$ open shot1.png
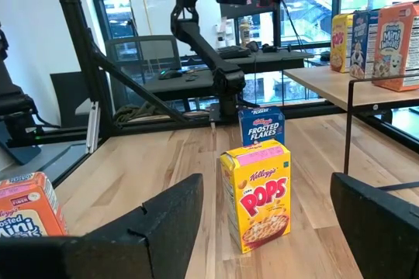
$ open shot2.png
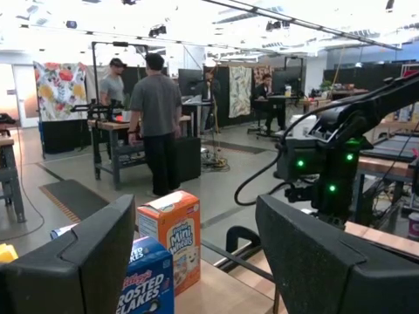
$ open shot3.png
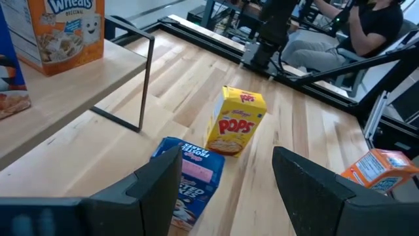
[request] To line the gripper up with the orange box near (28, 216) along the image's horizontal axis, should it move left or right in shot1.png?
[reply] left
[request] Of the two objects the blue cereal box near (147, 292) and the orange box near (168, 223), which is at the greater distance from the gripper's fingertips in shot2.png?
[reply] the orange box
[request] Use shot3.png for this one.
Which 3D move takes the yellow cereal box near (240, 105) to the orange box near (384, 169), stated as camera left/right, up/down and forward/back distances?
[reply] right: 0.224 metres, down: 0.100 metres, back: 0.002 metres
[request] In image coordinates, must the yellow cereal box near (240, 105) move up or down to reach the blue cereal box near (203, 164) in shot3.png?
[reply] down
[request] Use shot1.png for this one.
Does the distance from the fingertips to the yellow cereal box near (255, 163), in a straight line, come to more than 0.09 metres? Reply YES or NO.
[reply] YES
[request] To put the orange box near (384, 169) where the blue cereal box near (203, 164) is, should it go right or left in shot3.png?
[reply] left
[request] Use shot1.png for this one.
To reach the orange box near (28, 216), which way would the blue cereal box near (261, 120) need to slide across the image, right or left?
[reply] left
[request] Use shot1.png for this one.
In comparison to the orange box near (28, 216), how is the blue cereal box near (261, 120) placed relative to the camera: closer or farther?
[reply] farther
